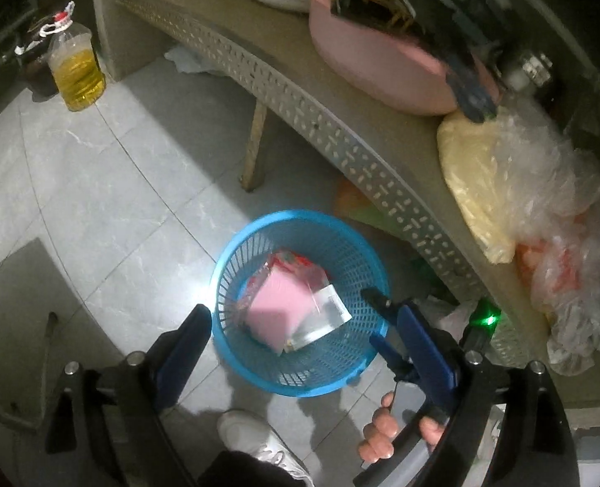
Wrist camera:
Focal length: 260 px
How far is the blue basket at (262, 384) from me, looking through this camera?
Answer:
10.7 inches
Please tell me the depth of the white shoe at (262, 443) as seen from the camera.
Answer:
14.5 inches
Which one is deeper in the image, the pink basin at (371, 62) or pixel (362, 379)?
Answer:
Pixel (362, 379)
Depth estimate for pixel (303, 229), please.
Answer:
15.2 inches
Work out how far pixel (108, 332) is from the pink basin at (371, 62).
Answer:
24.8 inches
